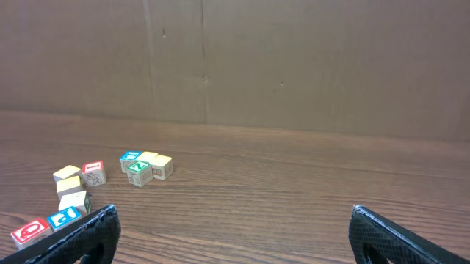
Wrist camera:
Which way the pale block at pixel 139,177 moves to reach the small wooden block at pixel 34,230, left or right in the image: left.
Vertical direction of the pale block at pixel 139,177 from the small wooden block at pixel 34,230 in the frame: up
